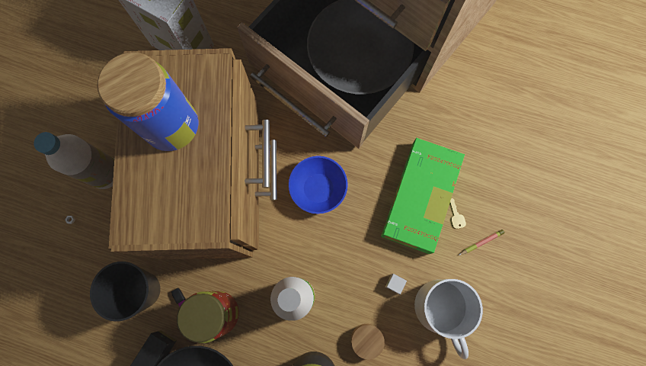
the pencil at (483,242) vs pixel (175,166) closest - pixel (175,166)
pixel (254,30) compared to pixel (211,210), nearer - pixel (211,210)
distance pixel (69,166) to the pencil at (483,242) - 26.5 inches
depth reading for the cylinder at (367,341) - 29.8 inches
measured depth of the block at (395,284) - 30.6 inches
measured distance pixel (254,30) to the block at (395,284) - 18.9 inches
